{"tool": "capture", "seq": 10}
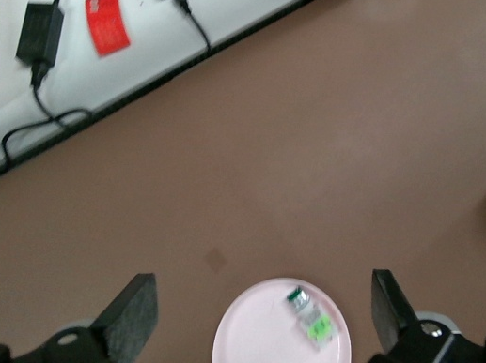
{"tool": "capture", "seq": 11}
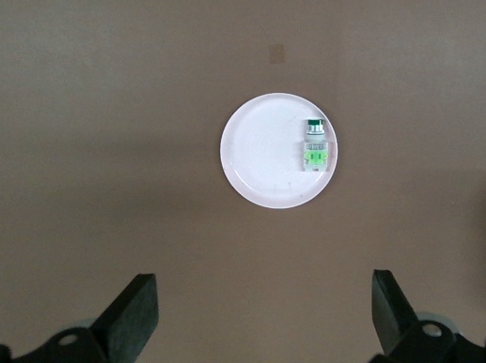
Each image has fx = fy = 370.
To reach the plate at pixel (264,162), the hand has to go left.
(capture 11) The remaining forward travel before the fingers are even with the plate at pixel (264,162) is 42.8 cm.
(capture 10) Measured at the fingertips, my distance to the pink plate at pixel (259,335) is 39.4 cm.
